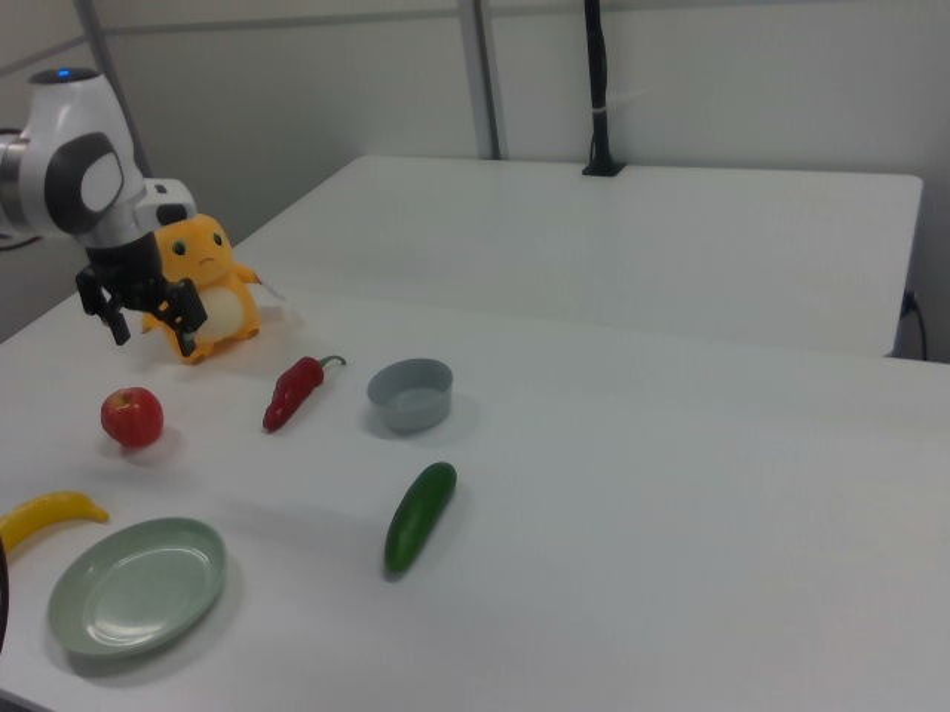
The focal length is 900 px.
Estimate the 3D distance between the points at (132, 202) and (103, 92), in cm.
11.8
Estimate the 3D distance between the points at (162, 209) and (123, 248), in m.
0.06
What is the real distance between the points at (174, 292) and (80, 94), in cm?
24.1
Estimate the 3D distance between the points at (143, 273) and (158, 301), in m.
0.05
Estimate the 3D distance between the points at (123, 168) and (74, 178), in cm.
10.5
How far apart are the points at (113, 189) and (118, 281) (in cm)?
14.6
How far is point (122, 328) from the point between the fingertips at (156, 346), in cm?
4.8
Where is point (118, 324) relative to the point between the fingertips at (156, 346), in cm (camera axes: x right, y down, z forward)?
-4.4, -2.7, -0.9
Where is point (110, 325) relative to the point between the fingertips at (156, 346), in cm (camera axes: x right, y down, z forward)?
-5.0, -2.5, -1.6
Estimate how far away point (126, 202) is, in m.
0.96
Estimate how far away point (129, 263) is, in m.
1.00
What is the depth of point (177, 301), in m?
1.04
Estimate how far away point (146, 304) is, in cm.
104.9
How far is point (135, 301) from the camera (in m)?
1.05
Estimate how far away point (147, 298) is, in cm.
104.8
